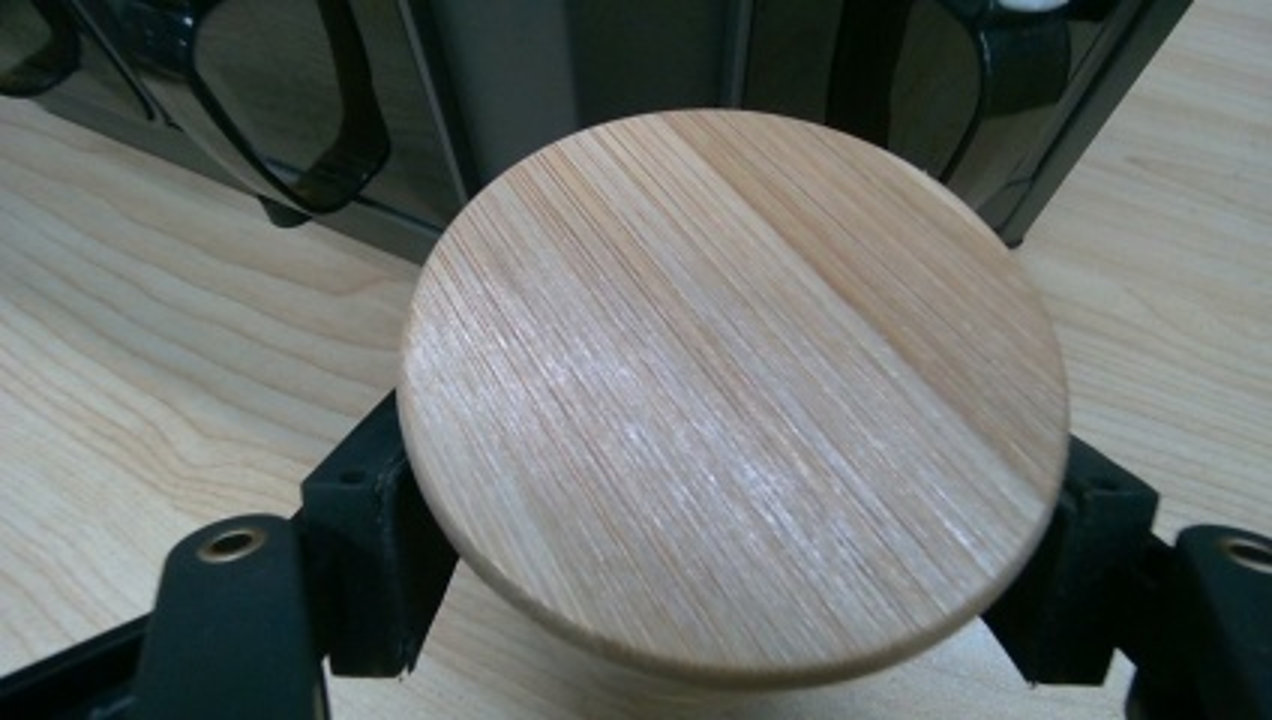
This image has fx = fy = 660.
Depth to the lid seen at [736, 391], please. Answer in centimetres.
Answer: The distance from the camera to the lid seen at [736, 391] is 6.6 centimetres.
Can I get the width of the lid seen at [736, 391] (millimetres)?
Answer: The true width of the lid seen at [736, 391] is 68 millimetres.
